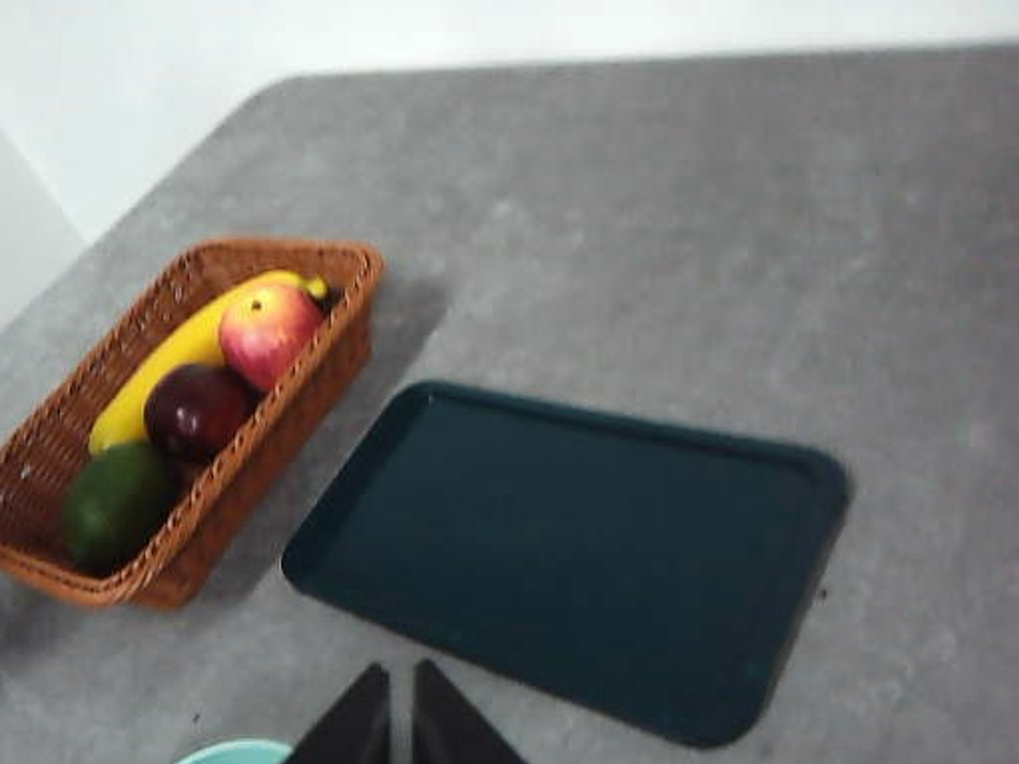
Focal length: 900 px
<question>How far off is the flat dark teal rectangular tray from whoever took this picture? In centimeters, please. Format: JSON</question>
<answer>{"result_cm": 45.1}</answer>
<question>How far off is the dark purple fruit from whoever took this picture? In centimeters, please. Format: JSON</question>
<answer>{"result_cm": 54.7}</answer>
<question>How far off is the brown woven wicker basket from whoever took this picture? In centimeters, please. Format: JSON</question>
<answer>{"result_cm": 54.2}</answer>
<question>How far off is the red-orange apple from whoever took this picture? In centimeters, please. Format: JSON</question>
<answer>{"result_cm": 56.3}</answer>
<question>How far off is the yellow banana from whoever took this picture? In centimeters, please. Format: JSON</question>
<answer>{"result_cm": 60.0}</answer>
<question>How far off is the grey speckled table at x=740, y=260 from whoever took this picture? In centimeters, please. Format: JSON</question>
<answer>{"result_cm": 54.7}</answer>
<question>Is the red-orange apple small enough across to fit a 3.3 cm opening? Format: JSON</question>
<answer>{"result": false}</answer>
